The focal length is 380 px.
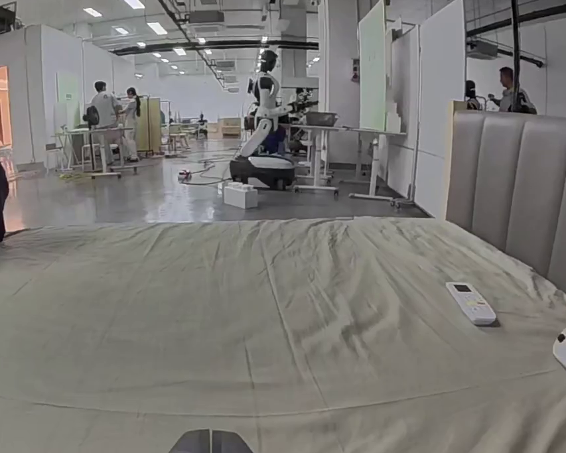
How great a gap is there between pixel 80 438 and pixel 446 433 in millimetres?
376

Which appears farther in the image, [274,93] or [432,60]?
[274,93]

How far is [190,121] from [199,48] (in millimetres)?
1354

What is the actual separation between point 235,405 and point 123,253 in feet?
1.759

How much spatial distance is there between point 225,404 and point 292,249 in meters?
0.506

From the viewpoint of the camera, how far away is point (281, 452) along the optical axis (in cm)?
30.9

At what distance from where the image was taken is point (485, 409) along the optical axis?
369 mm

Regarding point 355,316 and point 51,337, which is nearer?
point 51,337

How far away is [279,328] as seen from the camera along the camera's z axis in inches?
20.68

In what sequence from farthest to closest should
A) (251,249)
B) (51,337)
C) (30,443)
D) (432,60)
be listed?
(432,60), (251,249), (51,337), (30,443)

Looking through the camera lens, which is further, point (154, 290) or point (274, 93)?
point (274, 93)

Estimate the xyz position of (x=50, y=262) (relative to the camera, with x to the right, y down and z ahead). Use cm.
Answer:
(-50.4, 6.9, 71.0)

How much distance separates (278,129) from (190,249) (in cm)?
367.6

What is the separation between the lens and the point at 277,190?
4.233 meters

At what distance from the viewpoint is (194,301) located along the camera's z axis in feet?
1.923

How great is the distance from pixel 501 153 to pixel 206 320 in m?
0.838

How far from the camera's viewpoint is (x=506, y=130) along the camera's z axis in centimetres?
86.0

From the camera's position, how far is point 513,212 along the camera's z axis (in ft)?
2.773

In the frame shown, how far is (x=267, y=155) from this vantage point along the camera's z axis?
422.3 cm

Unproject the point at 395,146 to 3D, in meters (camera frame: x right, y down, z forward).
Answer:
(1.275, -0.911, 4.138)

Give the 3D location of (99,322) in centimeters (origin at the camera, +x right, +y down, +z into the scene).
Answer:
(-27.2, 14.0, 50.3)

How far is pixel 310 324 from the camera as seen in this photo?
540 millimetres

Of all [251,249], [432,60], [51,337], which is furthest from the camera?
[432,60]
